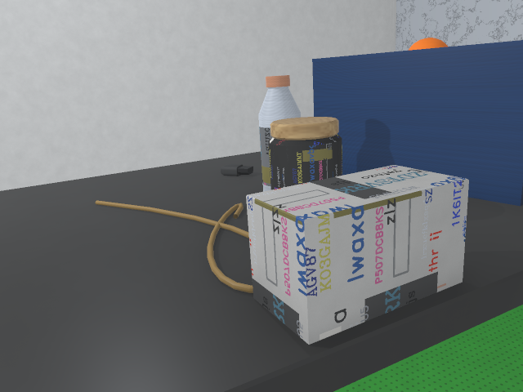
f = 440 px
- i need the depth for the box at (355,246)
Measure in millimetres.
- 260 millimetres.
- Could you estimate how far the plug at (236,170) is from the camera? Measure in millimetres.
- 693 millimetres.
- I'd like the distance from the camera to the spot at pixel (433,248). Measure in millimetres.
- 295 millimetres.
